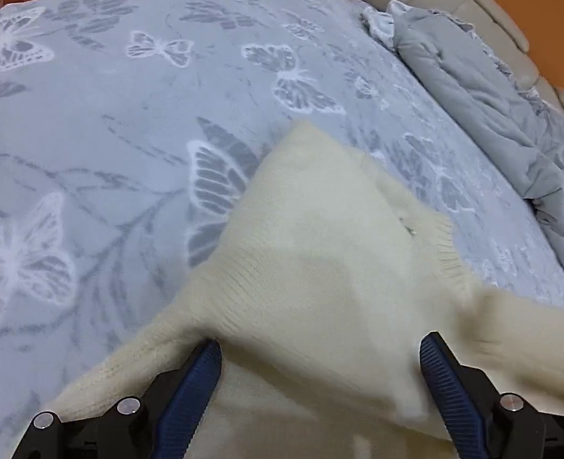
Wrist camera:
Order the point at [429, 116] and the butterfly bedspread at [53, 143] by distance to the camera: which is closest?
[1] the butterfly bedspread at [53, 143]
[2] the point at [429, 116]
1
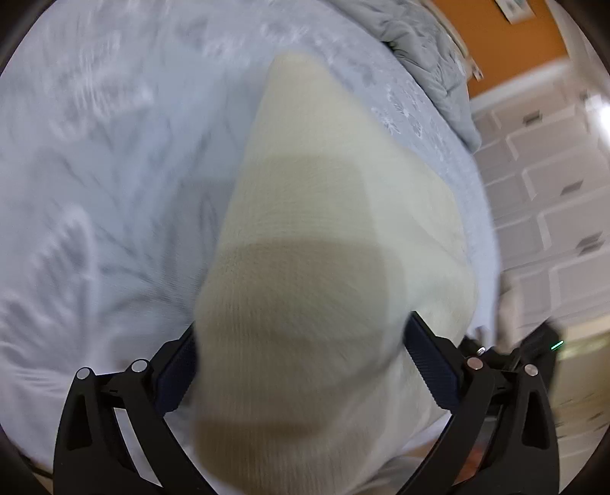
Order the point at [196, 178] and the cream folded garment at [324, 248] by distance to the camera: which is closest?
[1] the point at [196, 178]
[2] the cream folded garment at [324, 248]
2
